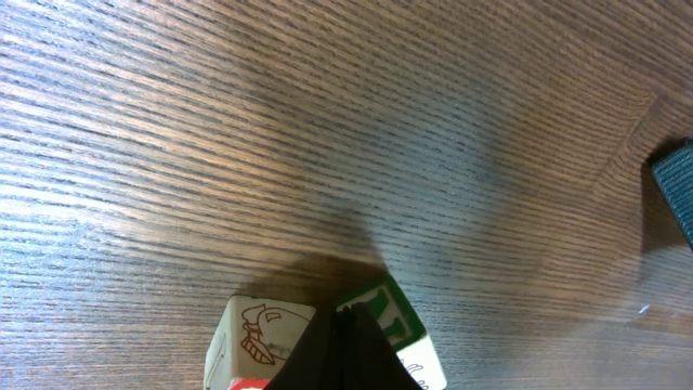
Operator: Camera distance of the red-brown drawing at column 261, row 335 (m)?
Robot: Approx. 0.100 m.
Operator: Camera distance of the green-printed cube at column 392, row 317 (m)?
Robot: Approx. 0.107 m.
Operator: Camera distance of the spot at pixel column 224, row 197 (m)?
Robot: Approx. 0.095 m.
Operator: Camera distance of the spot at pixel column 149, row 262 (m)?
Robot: Approx. 0.097 m.
